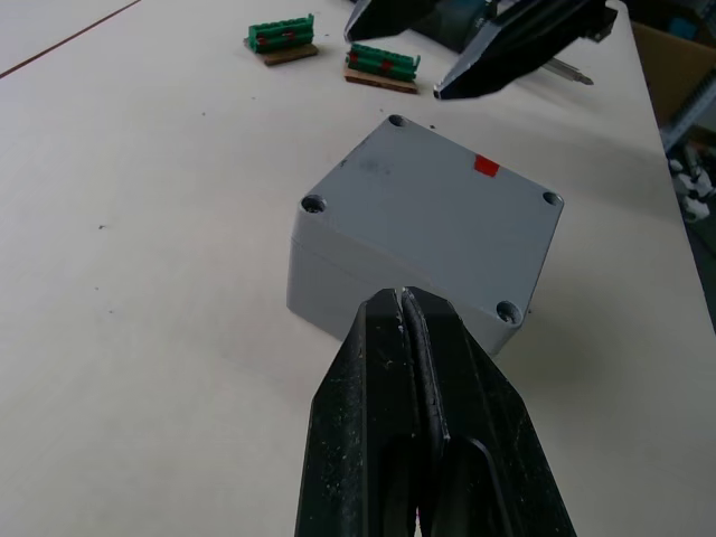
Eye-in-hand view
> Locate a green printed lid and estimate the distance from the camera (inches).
This image doesn't seem to have a green printed lid in it.
